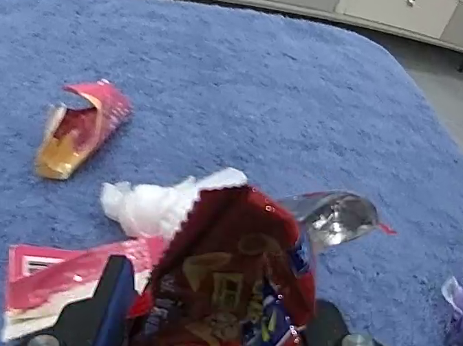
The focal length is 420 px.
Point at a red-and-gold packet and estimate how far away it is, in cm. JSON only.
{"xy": [84, 139], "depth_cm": 22.9}
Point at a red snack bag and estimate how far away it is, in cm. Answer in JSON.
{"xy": [235, 297], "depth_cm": 10.4}
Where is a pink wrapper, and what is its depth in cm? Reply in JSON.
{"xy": [63, 277], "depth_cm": 15.7}
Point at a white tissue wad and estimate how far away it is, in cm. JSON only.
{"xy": [146, 204], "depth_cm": 19.7}
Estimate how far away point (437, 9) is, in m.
1.515
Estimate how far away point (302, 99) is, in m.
0.341
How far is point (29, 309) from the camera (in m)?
0.152
